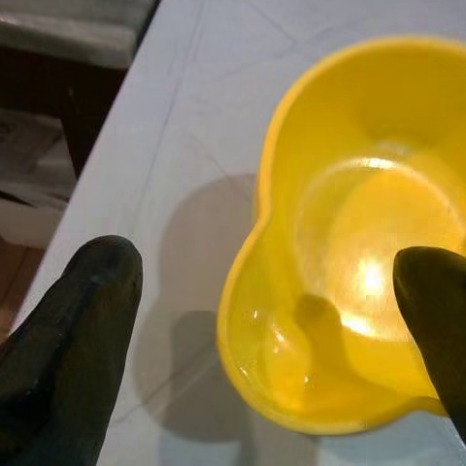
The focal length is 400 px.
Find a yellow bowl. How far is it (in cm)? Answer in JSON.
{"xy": [409, 141], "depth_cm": 16.5}
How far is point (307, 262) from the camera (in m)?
0.151
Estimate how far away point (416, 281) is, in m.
0.094
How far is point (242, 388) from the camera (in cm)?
9.1
